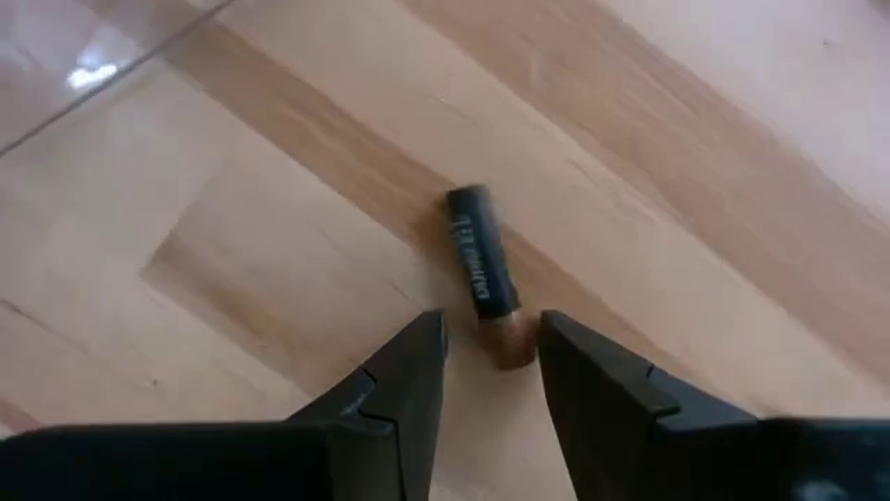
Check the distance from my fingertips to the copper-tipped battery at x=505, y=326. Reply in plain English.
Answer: The Euclidean distance from the gripper fingertips to the copper-tipped battery at x=505, y=326 is 4 mm.
